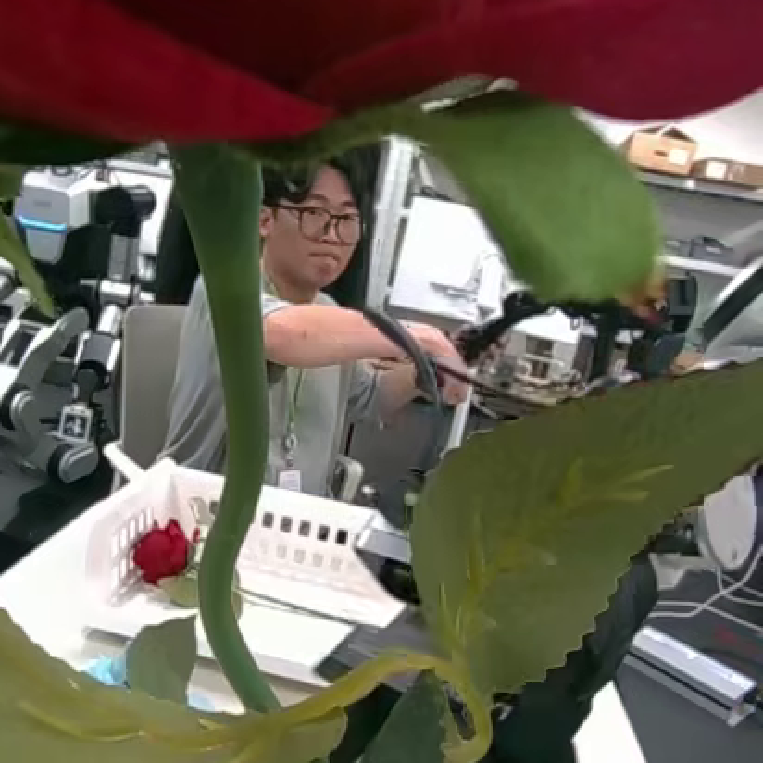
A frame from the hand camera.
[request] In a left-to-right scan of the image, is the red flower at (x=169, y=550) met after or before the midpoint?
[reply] before
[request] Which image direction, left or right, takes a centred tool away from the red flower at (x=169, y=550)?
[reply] right
